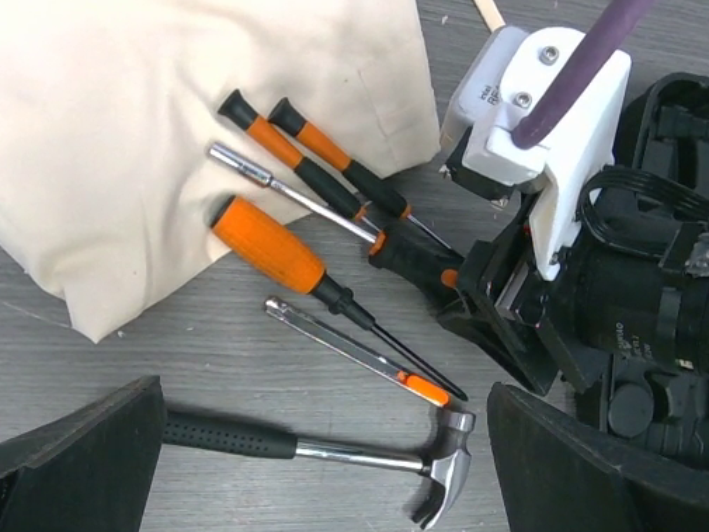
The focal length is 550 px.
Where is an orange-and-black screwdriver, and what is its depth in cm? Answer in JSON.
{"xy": [284, 115], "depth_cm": 28.6}
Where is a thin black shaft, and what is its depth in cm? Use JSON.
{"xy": [378, 329], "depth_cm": 32.0}
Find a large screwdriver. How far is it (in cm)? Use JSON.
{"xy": [259, 240], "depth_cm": 28.6}
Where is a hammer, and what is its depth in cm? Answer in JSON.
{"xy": [442, 465], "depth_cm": 32.5}
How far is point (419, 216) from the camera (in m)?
0.334
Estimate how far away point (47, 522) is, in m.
0.088
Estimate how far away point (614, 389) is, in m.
0.351
